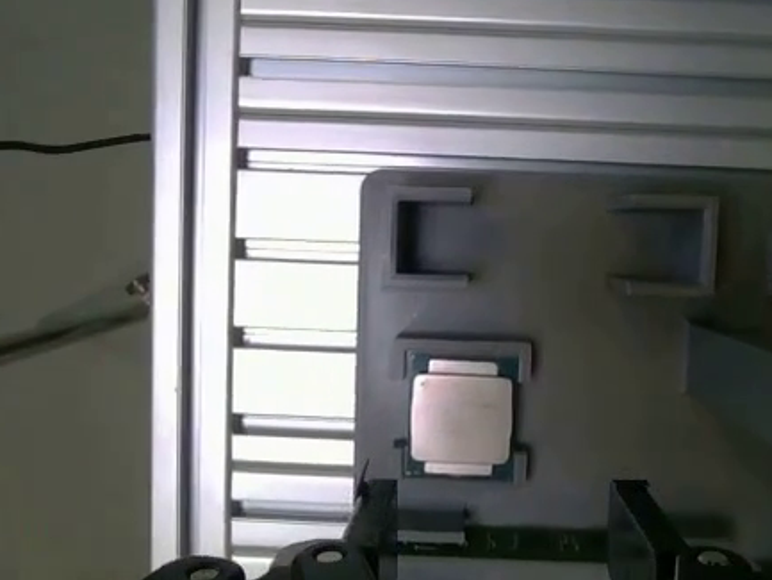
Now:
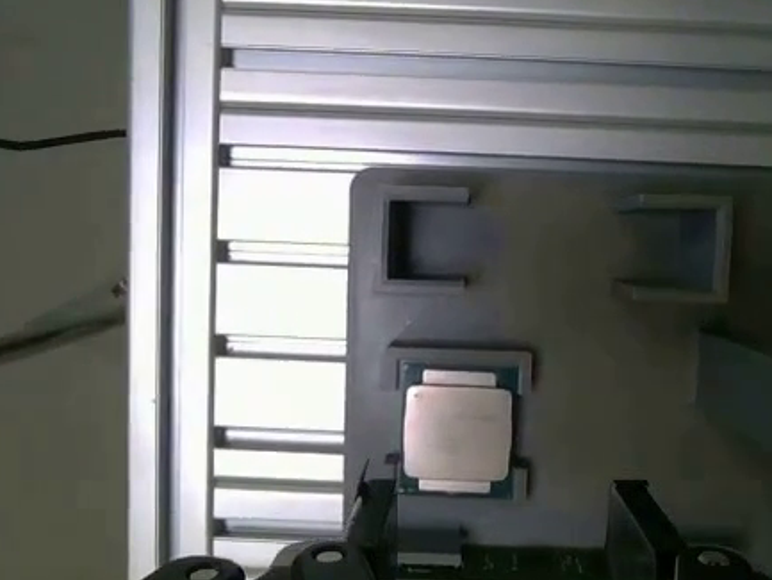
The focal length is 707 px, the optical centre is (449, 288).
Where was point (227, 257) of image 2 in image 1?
[244, 254]
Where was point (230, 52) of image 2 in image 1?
[248, 62]
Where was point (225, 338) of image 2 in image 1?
[242, 330]
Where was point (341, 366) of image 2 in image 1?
[352, 357]
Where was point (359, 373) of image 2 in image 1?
[369, 364]
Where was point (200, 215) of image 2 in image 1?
[219, 214]
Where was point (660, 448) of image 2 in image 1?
[652, 434]
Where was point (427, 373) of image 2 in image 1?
[432, 363]
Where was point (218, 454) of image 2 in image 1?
[236, 439]
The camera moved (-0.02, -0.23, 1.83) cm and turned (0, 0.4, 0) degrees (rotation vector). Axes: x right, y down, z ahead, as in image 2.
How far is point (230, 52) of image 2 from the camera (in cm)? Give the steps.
Same point in image 1: (248, 62)
Lens distortion: small
With the camera's turn undone = (248, 62) rotated by (0, -0.4, 0) degrees = (243, 62)
Disparity in x = 243 - 230 = 13 px
Pixels from centre = 243 - 449 = -206 px
Depth = (focal length · move right - pixels from centre · move ahead) / disparity = (707 · (-0.02) - (-206) · 1.83) / 13 = (-14.14 - (-376.98)) / 13 = 362.84 / 13 = 27.9 cm
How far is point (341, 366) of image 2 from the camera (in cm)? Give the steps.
Same point in image 1: (352, 357)
Lens distortion: small
With the camera's turn undone = (352, 357) rotated by (0, -0.4, 0) degrees = (347, 357)
Disparity in y = 357 - 366 = -9 px, too small to triangulate
Depth ≈ 29.7 cm
